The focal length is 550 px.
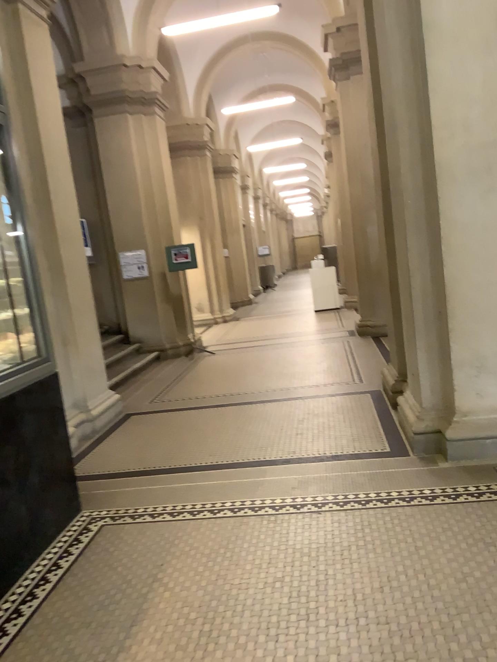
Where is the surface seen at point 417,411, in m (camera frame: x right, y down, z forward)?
(1.16, 0.57, 3.82)

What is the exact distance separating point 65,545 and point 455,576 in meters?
2.04

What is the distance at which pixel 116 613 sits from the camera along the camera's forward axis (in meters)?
2.43

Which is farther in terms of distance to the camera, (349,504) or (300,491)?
(300,491)

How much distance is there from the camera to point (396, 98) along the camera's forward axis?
356 cm

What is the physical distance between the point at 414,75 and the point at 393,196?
0.75 metres

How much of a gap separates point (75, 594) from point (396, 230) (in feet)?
9.58

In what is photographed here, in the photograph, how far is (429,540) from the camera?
2.66 m

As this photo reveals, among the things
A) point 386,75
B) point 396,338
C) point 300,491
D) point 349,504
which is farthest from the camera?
point 396,338

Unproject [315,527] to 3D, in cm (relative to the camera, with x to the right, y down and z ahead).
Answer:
(35, 106, 294)

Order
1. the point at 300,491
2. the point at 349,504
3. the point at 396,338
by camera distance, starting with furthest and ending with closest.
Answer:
the point at 396,338 > the point at 300,491 > the point at 349,504

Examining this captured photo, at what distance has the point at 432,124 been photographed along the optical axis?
11.2 ft

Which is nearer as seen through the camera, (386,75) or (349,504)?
(349,504)

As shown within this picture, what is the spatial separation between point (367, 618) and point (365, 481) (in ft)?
4.23

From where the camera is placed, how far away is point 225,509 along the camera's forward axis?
10.8ft

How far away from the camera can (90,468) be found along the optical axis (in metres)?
4.23

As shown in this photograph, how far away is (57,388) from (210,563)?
1498 millimetres

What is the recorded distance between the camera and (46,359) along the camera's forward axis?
342cm

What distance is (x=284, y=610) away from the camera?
228cm

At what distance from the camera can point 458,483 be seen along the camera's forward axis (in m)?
3.20

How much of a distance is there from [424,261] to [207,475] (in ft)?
6.80

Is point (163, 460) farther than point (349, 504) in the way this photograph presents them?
Yes

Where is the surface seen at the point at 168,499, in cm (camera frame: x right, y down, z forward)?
(-52, 110, 355)
